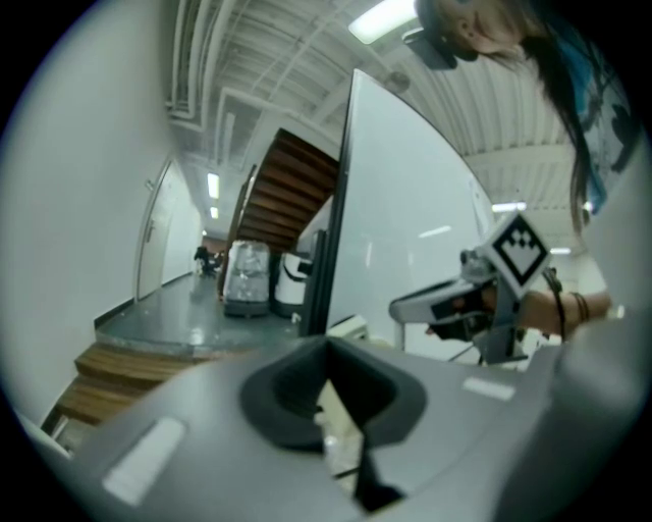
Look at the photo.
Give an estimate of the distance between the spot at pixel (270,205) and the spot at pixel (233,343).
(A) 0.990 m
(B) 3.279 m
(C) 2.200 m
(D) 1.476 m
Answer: (C) 2.200 m
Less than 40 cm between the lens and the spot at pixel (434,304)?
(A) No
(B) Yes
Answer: (B) Yes
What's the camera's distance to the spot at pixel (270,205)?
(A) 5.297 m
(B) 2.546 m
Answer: (B) 2.546 m
